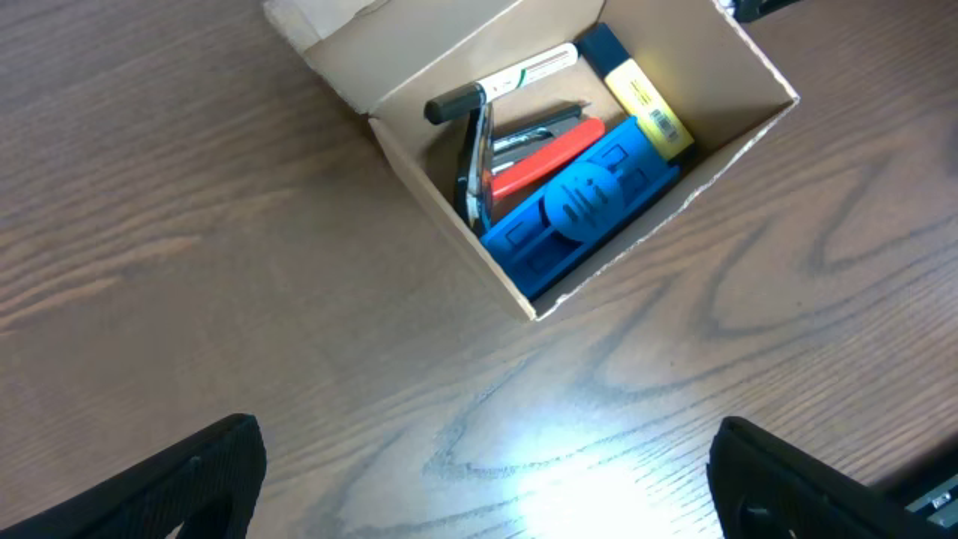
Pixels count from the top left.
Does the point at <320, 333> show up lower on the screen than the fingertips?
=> no
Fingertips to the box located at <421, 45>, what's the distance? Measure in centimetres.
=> 22.6 centimetres
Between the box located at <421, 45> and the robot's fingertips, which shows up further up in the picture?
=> the box located at <421, 45>
